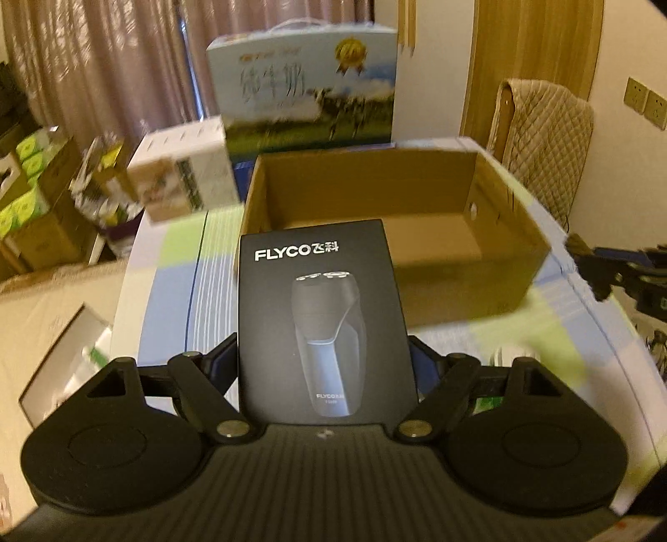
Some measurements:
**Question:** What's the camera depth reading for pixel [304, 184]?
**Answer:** Roughly 17.5 in

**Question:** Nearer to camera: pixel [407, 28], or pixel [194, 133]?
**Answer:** Pixel [194, 133]

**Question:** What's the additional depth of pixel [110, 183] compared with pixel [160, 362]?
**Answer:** Roughly 20.2 in

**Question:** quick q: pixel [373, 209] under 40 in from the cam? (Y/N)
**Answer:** Y

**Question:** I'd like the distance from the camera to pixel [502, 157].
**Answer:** Roughly 27.5 in

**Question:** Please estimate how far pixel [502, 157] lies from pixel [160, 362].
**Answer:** Roughly 34.4 in

